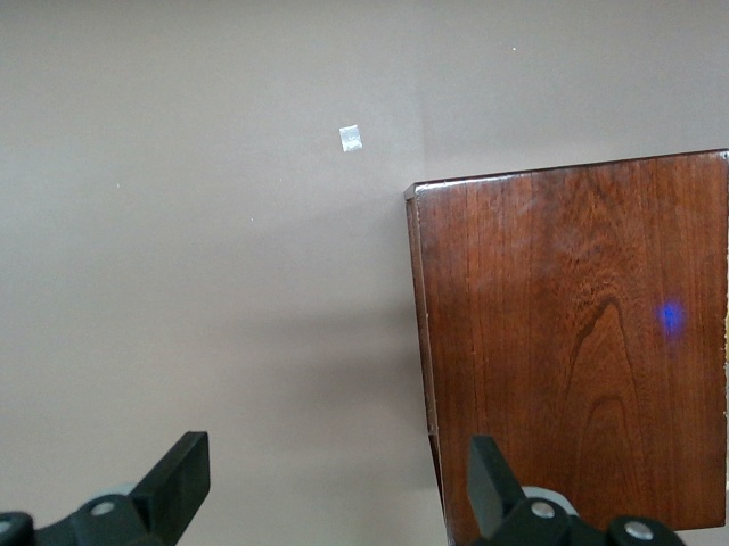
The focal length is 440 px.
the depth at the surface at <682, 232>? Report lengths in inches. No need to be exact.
about 14 inches
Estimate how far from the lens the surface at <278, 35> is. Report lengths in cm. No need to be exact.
about 54 centimeters
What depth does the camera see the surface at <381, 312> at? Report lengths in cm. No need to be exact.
about 59 centimeters
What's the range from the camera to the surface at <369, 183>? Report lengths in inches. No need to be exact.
about 22 inches
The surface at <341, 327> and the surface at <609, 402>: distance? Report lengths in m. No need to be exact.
about 0.33 meters
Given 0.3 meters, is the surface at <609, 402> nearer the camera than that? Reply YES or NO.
NO
